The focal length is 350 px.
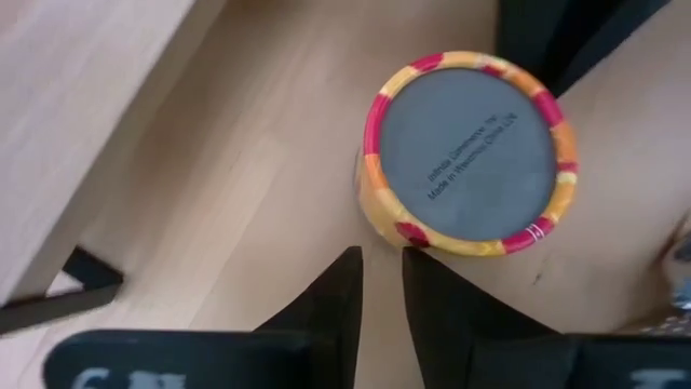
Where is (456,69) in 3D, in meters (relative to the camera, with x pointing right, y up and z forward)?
(0.031, 0.037, 0.102)

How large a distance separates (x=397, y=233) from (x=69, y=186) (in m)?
0.089

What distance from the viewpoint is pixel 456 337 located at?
65mm

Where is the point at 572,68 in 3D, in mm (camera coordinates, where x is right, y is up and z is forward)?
(72, 42, 112)

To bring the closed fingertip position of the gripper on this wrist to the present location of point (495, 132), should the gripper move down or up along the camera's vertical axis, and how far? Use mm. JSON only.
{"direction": "up", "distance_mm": 38}

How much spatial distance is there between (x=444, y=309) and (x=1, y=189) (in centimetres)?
11.4

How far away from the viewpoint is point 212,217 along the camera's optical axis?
0.435 ft

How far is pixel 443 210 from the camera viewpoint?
94 millimetres

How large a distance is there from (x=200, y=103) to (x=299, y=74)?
41mm

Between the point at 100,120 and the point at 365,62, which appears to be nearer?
the point at 100,120

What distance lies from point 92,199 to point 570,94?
0.564 ft

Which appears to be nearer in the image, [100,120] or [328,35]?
[100,120]

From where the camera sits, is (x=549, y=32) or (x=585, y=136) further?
(x=585, y=136)

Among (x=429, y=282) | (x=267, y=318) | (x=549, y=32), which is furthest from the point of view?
(x=267, y=318)

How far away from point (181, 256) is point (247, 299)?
30 mm

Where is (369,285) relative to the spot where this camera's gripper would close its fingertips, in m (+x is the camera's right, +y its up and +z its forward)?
(-0.002, -0.014, 0.021)

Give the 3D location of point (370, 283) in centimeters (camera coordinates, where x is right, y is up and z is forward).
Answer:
(0.8, -3.2, 13.1)

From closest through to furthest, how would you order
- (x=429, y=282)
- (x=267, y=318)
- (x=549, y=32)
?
(x=429, y=282) < (x=549, y=32) < (x=267, y=318)

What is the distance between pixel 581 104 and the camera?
0.139 metres

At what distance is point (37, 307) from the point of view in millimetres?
95

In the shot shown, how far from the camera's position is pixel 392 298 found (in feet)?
0.427

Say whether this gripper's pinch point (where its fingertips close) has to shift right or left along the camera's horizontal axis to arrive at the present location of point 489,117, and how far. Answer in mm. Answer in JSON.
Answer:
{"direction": "right", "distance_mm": 30}

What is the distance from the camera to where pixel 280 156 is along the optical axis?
0.444 ft

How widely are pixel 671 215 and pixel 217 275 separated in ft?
0.575

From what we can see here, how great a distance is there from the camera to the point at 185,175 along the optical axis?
134mm

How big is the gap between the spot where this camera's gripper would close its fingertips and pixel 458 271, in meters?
0.039

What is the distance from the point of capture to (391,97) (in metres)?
0.100
